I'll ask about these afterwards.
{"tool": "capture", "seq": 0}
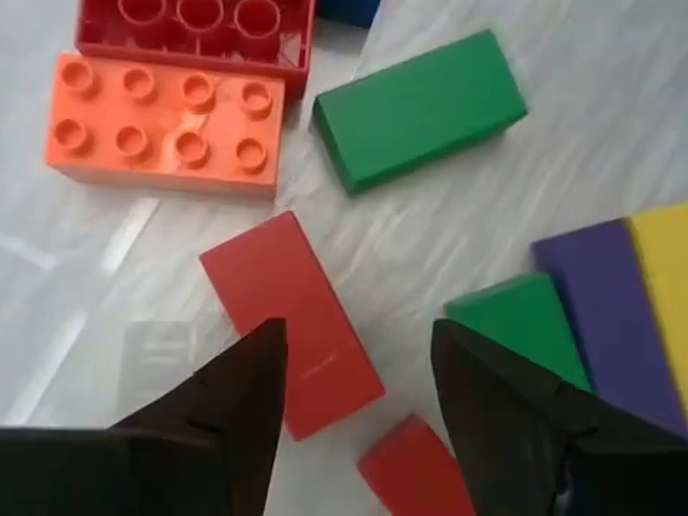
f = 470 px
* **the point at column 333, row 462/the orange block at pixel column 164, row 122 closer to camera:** orange block at pixel column 164, row 122
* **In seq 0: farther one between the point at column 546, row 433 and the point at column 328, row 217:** point at column 328, row 217
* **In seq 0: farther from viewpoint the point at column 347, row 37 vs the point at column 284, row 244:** point at column 347, row 37
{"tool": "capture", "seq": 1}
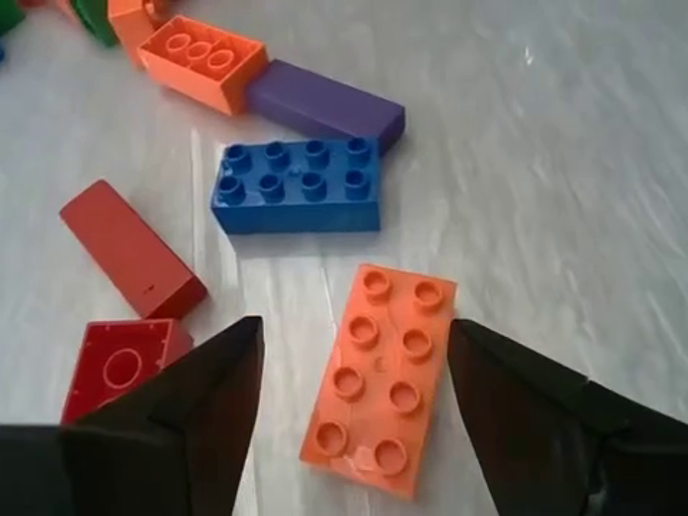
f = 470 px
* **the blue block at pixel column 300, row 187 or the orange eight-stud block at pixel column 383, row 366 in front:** orange eight-stud block
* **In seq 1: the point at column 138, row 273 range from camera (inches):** 6.6
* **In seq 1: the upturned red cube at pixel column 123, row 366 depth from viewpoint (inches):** 5.7
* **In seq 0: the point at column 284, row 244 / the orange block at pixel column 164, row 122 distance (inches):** 1.9
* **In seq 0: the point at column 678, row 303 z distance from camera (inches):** 6.0
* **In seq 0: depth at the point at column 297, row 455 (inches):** 5.6
